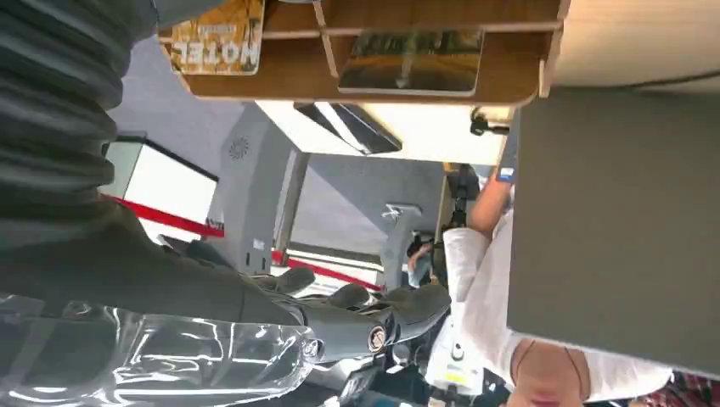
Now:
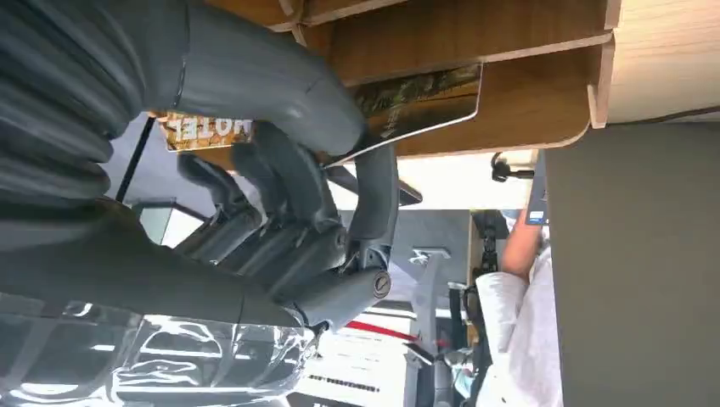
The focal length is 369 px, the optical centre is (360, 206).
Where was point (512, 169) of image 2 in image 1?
[489, 124]
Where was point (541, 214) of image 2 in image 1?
[511, 171]
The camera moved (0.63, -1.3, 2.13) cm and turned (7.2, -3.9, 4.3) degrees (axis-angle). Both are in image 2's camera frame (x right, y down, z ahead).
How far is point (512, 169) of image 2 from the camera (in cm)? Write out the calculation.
Same point in image 1: (489, 124)
Lens distortion: small
Without the rotation = (489, 124) rotated by (-7.2, 3.9, -4.3) degrees = (510, 160)
Disparity in y = 160 - 169 = -9 px, too small to triangulate
Depth by eye ≈ 39.9 cm
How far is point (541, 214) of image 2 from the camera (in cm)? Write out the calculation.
Same point in image 1: (511, 171)
Lens distortion: small
Without the rotation = (511, 171) rotated by (-7.2, 3.9, -4.3) degrees = (539, 205)
Disparity in y = 205 - 214 = -9 px, too small to triangulate
Depth by eye ≈ 46.4 cm
